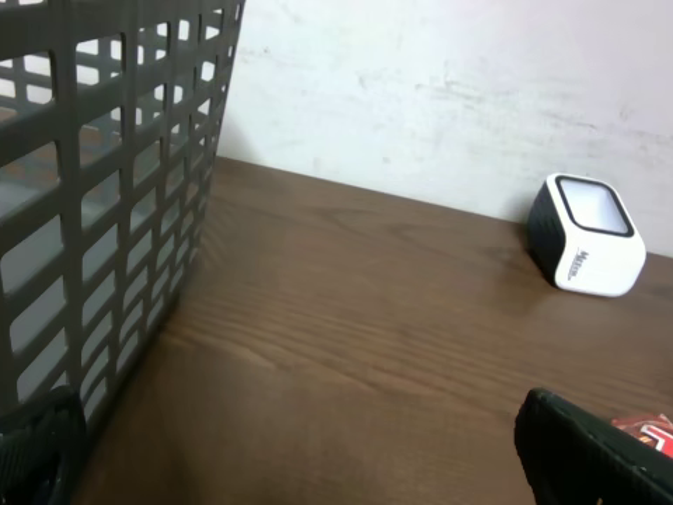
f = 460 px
Would you say the surface at (x=647, y=413) sits under 30 cm away from the camera? True or false? Answer: False
The surface at (x=468, y=286) and the surface at (x=237, y=143): which is further from the camera? Answer: The surface at (x=237, y=143)
Measured from the camera, is the surface at (x=222, y=427) farther than the surface at (x=512, y=243)? True or false? Answer: False
Pick the farther one: the surface at (x=268, y=428) or the surface at (x=548, y=328). Answer: The surface at (x=548, y=328)
Taking depth into account, what's the distance between the surface at (x=268, y=428) and the surface at (x=222, y=427)? Answer: 2.9 cm
